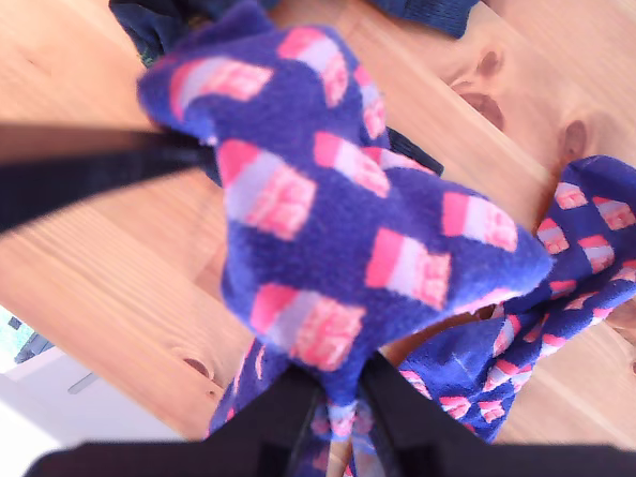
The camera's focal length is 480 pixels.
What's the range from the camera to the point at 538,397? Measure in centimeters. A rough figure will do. The point at 538,397 is at a depth of 30cm.
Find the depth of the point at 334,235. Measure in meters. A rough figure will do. In camera coordinates, the point at 334,235 has a depth of 0.10m.
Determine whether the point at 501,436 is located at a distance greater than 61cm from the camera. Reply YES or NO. NO
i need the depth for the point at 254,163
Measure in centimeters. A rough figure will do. From the viewpoint of this photo, the point at 254,163 is 10cm away.
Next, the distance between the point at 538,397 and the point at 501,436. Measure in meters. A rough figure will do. The distance from the point at 538,397 to the point at 501,436 is 0.03m.
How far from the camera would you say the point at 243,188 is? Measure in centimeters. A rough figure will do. From the viewpoint of this photo, the point at 243,188 is 9cm away.
